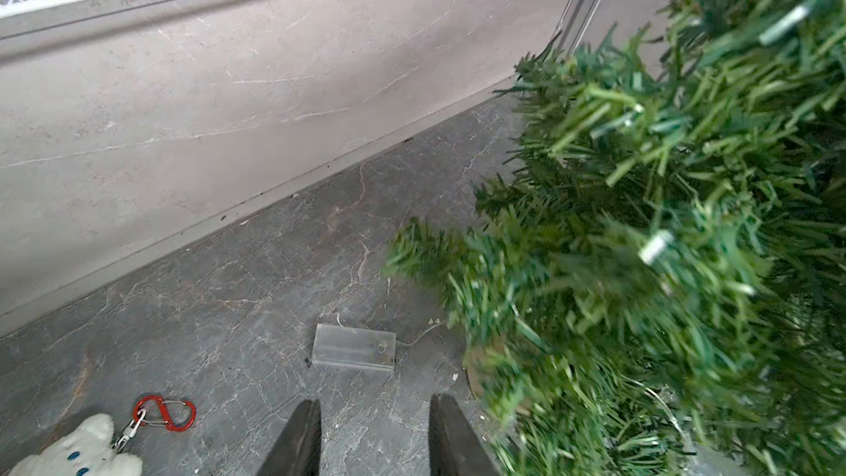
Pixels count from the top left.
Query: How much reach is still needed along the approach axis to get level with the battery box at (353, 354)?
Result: roughly 20.8 cm
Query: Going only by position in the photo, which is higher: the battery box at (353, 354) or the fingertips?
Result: the battery box at (353, 354)
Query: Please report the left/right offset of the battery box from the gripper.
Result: left 2.2 cm
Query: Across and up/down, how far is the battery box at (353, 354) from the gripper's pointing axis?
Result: left 2.2 cm, then down 19.8 cm
